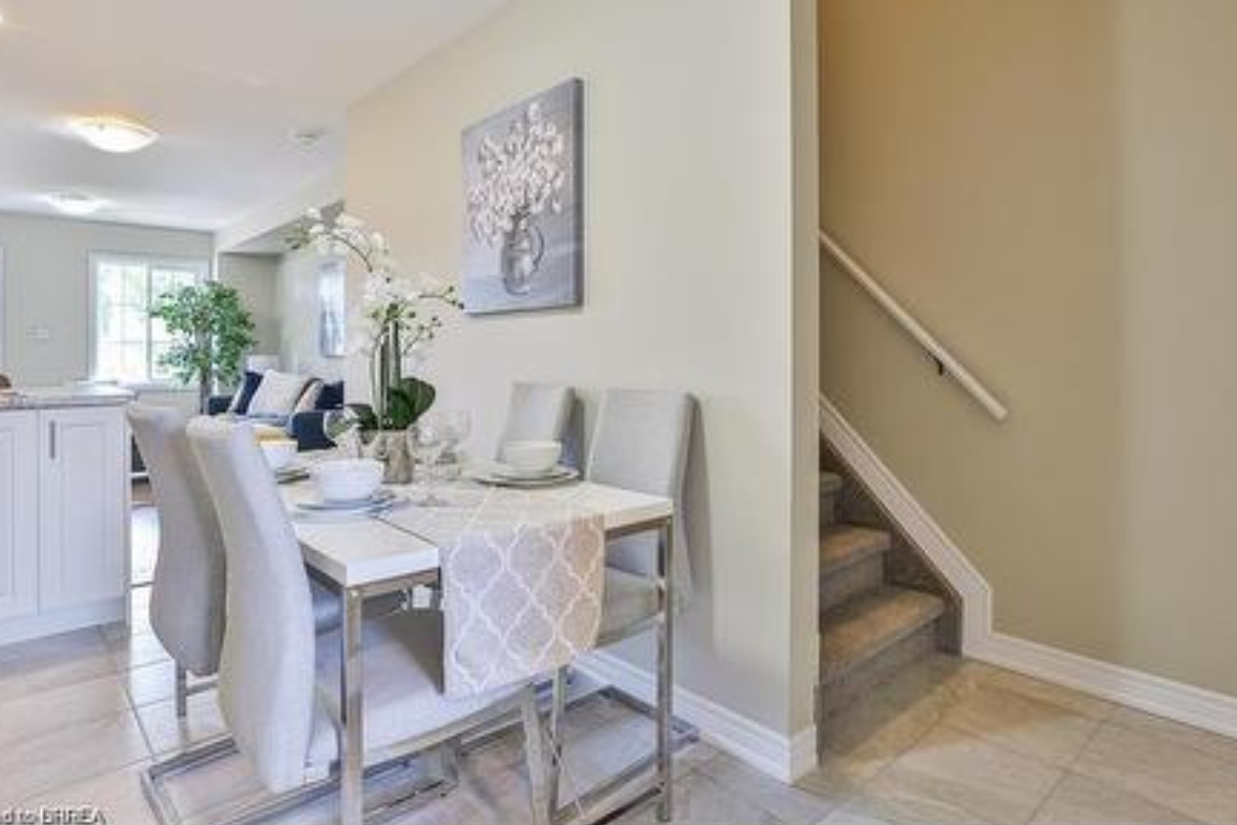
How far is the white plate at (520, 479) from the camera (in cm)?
185.0
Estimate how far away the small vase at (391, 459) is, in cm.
183.1
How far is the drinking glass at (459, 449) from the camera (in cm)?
191.0
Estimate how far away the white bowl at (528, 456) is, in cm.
189.3
